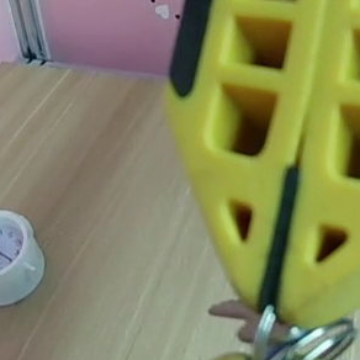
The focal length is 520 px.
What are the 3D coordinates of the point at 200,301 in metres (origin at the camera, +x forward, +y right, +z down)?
(0.447, 0.016, 0.107)

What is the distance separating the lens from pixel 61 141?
2.077 feet

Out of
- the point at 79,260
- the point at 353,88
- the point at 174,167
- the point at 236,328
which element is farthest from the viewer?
the point at 174,167

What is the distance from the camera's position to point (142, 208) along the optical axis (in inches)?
21.13

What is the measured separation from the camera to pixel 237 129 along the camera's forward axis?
0.08 meters

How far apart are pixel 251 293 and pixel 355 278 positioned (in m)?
0.01

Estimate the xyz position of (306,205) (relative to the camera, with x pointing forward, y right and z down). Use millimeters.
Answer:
(68, 17, 3)

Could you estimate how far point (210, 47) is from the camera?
7.8 cm

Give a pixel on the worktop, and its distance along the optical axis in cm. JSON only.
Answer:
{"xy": [69, 202], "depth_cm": 55.3}

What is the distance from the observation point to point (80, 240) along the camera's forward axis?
1.685 feet

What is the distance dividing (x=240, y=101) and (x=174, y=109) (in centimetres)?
1.1

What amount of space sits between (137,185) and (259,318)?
0.49m

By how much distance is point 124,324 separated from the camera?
1.437 feet

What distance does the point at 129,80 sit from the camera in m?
0.72

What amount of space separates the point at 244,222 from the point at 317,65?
2.5 cm

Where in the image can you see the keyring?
[302,342]

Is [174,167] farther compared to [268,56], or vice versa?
[174,167]

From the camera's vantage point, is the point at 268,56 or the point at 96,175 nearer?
the point at 268,56

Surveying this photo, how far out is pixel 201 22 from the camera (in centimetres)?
8.0
